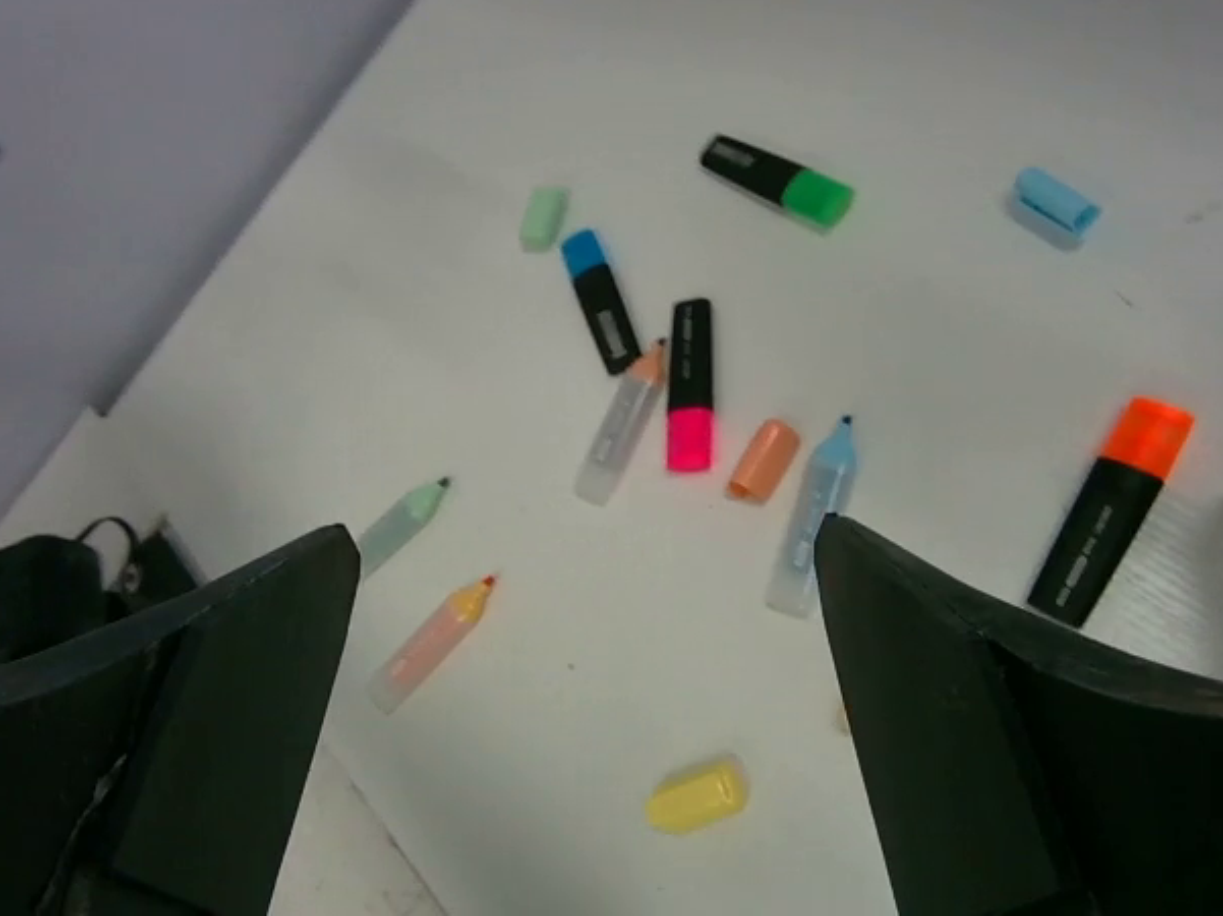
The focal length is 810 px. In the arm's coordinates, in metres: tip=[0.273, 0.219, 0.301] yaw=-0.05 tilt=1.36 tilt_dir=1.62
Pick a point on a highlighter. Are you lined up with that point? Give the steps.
Highlighter: at (1130, 469)
Spot straight below the gripper: (850, 714)
Gap right in the picture: about 0.133 m
Gap up in the picture: about 0.089 m
Picture right, in the arm's axes = (cos(yaw), sin(yaw)) = (cos(-0.05), sin(-0.05)) = (0.999, -0.050)
Picture up, in the arm's axes = (-sin(yaw), cos(yaw)) = (0.050, 0.999)
Move = gap right * picture right + gap up * picture up = 0.133 * (0.999, -0.050) + 0.089 * (0.050, 0.999) = (0.137, 0.082) m
Goal = tip + move = (0.273, 0.219) + (0.137, 0.082) = (0.410, 0.301) m
Length of the move = sqrt(0.137^2 + 0.082^2) = 0.160 m
Lined up (within 0.02 m)? 0.160 >= 0.02, so no
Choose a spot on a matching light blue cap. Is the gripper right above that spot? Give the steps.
Matching light blue cap: at (1040, 192)
Spot straight below the gripper: (850, 714)
Gap right in the picture: about 0.131 m
Gap up in the picture: about 0.237 m
Picture right, in the arm's axes = (cos(yaw), sin(yaw)) = (cos(-0.05), sin(-0.05)) = (0.999, -0.050)
Picture up, in the arm's axes = (-sin(yaw), cos(yaw)) = (0.050, 0.999)
Move = gap right * picture right + gap up * picture up = 0.131 * (0.999, -0.050) + 0.237 * (0.050, 0.999) = (0.143, 0.230) m
Goal = tip + move = (0.273, 0.219) + (0.143, 0.230) = (0.416, 0.449) m
Length of the move = sqrt(0.143^2 + 0.230^2) = 0.271 m
Lined up (within 0.02 m)? 0.271 >= 0.02, so no
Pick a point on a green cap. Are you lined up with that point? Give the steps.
Green cap: at (814, 198)
Spot straight below the gripper: (850, 714)
Gap right in the picture: about 0.023 m (as if seen from straight overhead; perspective puts the point's pixel left of the landing spot)
Gap up in the picture: about 0.273 m
Picture right, in the arm's axes = (cos(yaw), sin(yaw)) = (cos(-0.05), sin(-0.05)) = (0.999, -0.050)
Picture up, in the arm's axes = (-sin(yaw), cos(yaw)) = (0.050, 0.999)
Move = gap right * picture right + gap up * picture up = 0.023 * (0.999, -0.050) + 0.273 * (0.050, 0.999) = (0.037, 0.272) m
Goal = tip + move = (0.273, 0.219) + (0.037, 0.272) = (0.310, 0.491) m
Length of the move = sqrt(0.037^2 + 0.272^2) = 0.275 m
Lined up (within 0.02 m)? 0.275 >= 0.02, so no
